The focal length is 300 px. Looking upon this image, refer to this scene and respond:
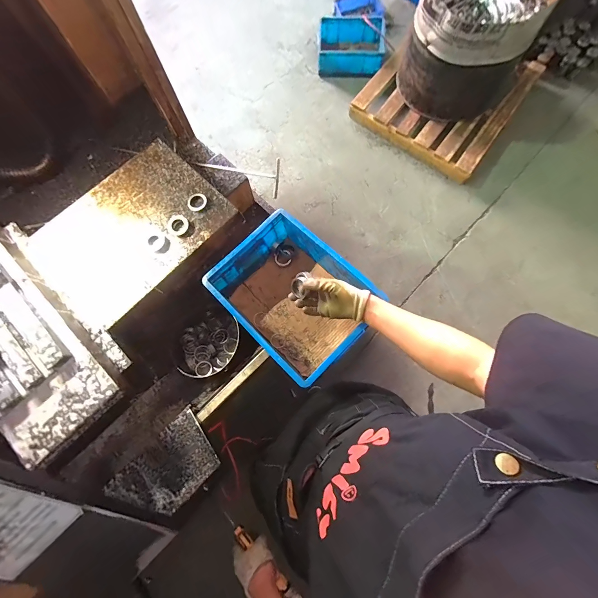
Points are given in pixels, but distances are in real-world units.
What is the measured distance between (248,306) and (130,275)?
28.0 centimetres

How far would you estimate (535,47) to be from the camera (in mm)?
1695

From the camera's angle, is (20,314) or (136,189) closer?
(20,314)

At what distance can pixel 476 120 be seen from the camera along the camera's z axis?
167.5 centimetres

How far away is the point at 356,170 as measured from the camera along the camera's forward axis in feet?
5.503

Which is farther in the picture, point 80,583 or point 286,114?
point 286,114

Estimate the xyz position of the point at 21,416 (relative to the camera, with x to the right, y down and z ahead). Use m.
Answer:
(-0.528, 0.225, 0.564)

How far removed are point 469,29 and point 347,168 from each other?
2.401ft

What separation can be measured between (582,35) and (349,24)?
141.1cm

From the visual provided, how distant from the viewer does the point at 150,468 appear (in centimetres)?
66.5

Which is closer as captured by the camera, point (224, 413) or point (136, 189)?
point (136, 189)

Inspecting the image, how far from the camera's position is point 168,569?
4.861 ft

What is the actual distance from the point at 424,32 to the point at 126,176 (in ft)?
4.987

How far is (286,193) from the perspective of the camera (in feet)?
5.339

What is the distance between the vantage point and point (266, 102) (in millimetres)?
1840

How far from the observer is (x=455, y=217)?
1625 millimetres

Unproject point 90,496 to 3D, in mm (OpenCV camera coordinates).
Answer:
(-224, 213, 317)

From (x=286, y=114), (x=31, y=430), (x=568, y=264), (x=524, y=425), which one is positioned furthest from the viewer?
(x=286, y=114)

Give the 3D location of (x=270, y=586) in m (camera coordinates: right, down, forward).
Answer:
(-0.050, 0.501, 0.513)

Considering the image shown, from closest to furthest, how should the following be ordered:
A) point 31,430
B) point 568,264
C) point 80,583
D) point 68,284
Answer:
point 31,430 < point 68,284 < point 80,583 < point 568,264

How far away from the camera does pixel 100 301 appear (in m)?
0.669

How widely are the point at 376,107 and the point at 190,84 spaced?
1176mm

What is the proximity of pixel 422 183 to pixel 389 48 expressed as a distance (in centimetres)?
84.9
